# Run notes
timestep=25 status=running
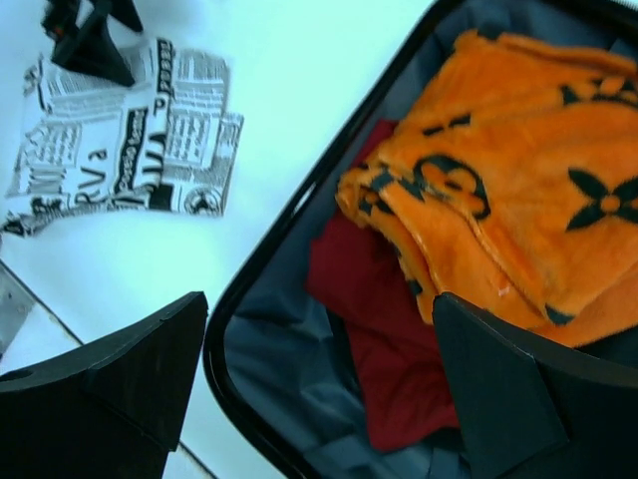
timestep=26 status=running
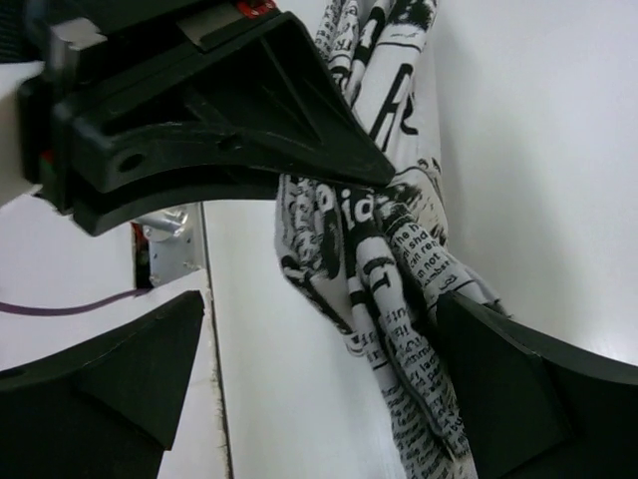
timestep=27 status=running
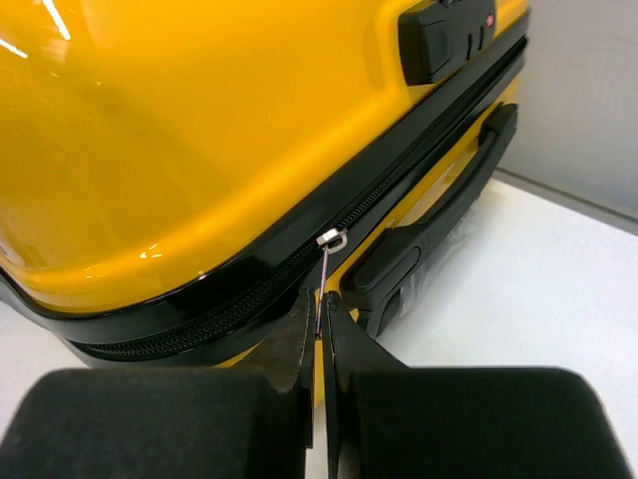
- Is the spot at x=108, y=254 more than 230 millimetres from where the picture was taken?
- No
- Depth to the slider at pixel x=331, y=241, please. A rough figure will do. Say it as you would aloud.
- One hundred forty-seven millimetres
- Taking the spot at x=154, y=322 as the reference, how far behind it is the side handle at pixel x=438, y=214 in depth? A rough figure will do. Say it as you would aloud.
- Eighty-one millimetres
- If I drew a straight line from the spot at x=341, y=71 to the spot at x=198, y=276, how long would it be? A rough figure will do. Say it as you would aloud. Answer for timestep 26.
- Three hundred forty-one millimetres
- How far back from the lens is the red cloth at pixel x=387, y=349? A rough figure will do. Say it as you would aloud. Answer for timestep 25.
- Three hundred thirty-four millimetres
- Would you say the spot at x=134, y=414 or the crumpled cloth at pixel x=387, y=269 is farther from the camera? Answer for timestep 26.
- The crumpled cloth at pixel x=387, y=269
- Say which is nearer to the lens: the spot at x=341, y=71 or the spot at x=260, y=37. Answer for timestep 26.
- The spot at x=260, y=37
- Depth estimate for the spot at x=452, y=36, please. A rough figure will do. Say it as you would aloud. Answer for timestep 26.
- Three hundred sixty-five millimetres
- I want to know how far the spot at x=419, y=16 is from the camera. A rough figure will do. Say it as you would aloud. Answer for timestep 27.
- One hundred fifty-one millimetres
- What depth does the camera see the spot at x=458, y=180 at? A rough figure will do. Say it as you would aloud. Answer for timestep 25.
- Two hundred sixty-seven millimetres
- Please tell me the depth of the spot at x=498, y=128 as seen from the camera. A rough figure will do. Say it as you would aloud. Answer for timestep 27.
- Two hundred fifty-three millimetres
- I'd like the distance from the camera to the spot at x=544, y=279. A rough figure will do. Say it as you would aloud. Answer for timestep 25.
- Two hundred forty-one millimetres
